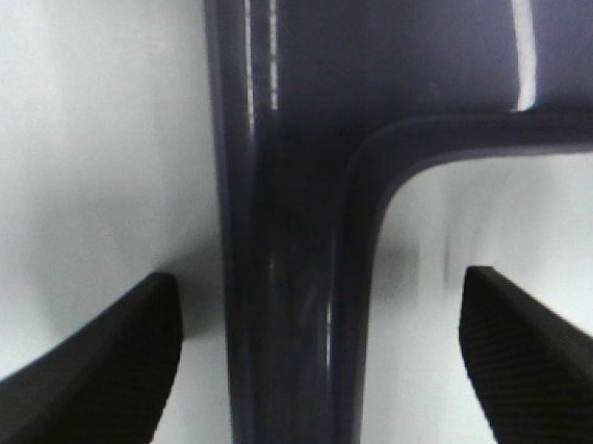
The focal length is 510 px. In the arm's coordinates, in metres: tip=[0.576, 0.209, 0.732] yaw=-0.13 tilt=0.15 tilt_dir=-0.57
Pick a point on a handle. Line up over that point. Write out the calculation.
Handle: at (286, 297)
Spot straight below the gripper: (313, 293)
Error right in the image ≈ -0.007 m
Error up in the image ≈ -0.001 m
Image right, in the arm's axes = (cos(yaw), sin(yaw)) = (cos(-0.13), sin(-0.13)) = (0.992, -0.130)
Image up, in the arm's axes = (-sin(yaw), cos(yaw)) = (0.130, 0.992)
Move = error right × image right + error up × image up = -0.007 × (0.992, -0.130) + (-0.001) × (0.130, 0.992) = (-0.007, 0.000) m
Goal = tip + move = (0.576, 0.209) + (-0.007, 0.000) = (0.569, 0.209) m
Distance to move = √((-0.007)² + 0.000²) = 0.007 m
Lined up already (within 0.02 m)? 0.007 < 0.02, so yes
